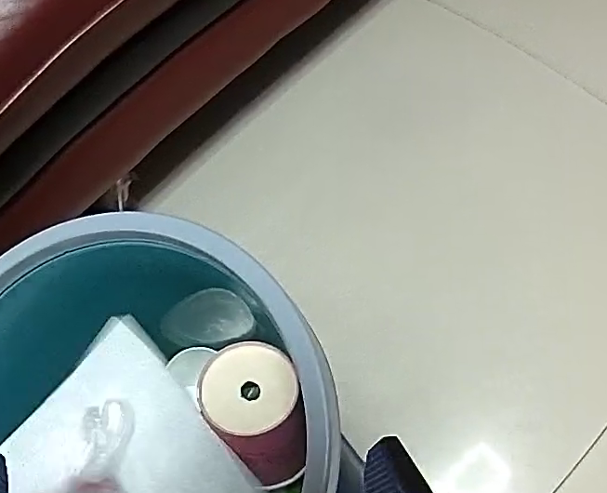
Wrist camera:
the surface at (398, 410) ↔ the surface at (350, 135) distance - 38.4 cm
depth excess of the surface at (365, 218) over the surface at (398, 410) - 11.5 cm
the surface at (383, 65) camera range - 85.1 cm
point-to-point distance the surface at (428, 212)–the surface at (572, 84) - 33.3 cm
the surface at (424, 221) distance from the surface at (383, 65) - 27.6 cm
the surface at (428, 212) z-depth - 73.0 cm
